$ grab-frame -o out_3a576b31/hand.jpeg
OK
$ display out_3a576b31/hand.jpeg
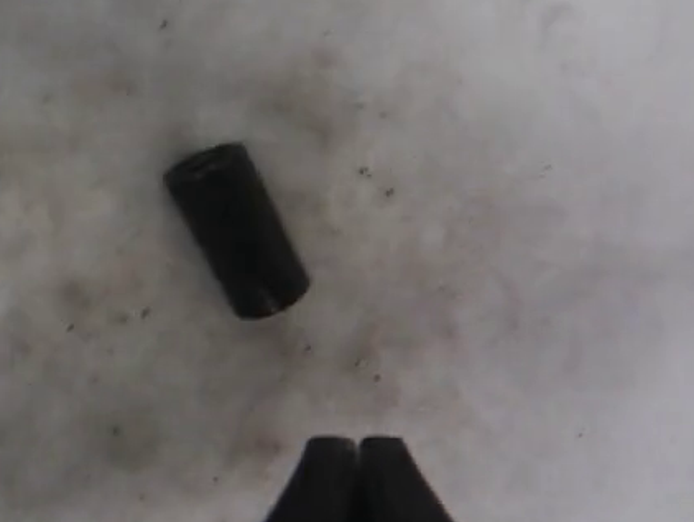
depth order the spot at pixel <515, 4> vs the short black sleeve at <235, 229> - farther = spot at pixel <515, 4>
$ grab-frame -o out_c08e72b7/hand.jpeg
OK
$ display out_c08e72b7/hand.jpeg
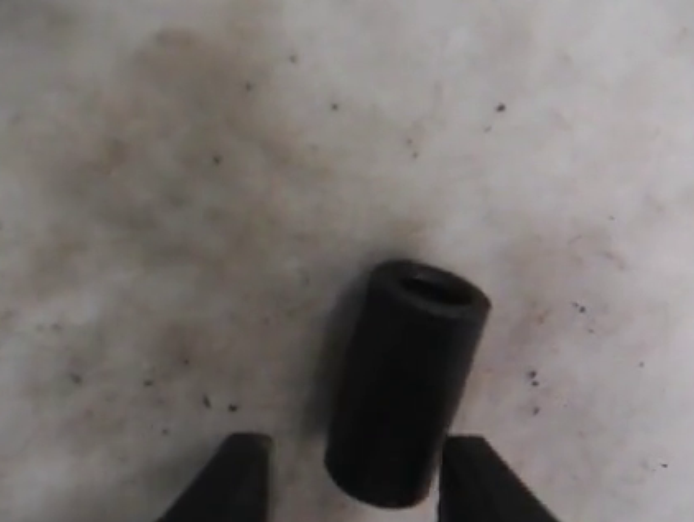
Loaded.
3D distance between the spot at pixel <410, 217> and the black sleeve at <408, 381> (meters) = 0.024
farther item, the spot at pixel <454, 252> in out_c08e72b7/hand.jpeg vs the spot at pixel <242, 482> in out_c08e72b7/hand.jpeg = spot at pixel <454, 252> in out_c08e72b7/hand.jpeg
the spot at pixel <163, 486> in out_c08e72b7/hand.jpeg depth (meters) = 0.120
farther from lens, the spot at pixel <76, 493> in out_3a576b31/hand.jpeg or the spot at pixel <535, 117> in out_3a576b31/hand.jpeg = spot at pixel <535, 117> in out_3a576b31/hand.jpeg
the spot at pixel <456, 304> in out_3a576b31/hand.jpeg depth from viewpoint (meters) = 0.208
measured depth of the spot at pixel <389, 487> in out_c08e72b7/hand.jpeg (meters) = 0.121
